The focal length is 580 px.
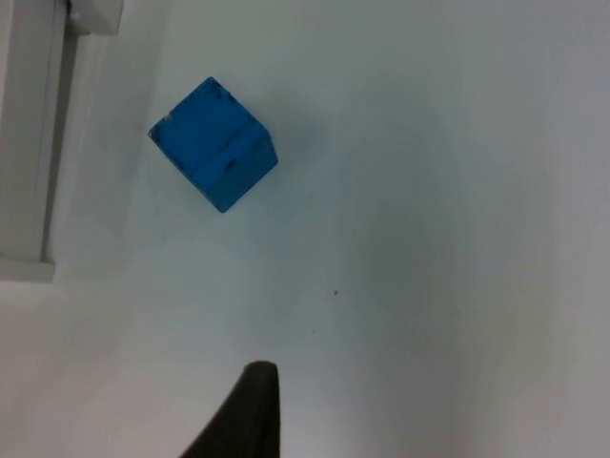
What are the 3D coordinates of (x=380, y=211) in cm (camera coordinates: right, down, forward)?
(4.7, -2.1, 35.6)

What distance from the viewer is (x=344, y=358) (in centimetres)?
33.7

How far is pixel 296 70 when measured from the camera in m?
0.382

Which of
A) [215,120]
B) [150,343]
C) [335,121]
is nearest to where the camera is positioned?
[215,120]

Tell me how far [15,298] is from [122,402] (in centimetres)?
9.3

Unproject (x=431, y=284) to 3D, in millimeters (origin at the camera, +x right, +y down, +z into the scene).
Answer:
(75, 23, 344)

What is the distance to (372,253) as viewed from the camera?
13.80 inches

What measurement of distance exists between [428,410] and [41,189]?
0.857 feet

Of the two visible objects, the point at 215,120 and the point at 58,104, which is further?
the point at 58,104

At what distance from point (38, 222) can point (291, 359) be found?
0.563ft

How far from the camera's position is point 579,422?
322 mm

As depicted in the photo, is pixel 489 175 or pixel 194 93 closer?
pixel 194 93

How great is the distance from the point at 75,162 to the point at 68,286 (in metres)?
0.080

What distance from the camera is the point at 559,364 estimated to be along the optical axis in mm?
329

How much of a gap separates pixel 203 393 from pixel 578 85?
297 millimetres

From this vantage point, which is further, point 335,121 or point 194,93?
point 335,121

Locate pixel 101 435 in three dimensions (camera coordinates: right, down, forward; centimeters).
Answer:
(-11.5, 10.8, 33.5)

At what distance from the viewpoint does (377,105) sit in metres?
0.373

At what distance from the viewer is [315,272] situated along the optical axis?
1.148 ft

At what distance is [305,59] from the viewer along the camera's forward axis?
38.3 cm

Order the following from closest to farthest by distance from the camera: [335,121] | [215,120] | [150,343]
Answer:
[215,120], [150,343], [335,121]

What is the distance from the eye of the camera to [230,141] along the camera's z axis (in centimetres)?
32.1

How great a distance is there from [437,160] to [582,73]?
108mm
